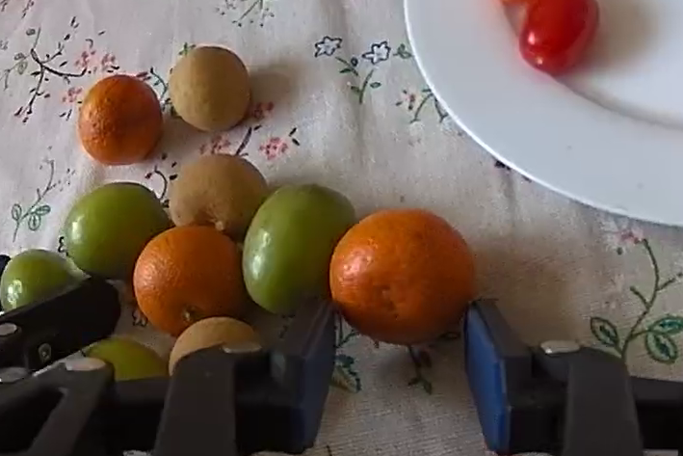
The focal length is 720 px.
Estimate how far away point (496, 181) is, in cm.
19.0
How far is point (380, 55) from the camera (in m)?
0.233
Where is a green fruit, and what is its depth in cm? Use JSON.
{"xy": [296, 231], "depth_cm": 17.5}
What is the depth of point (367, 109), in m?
0.221
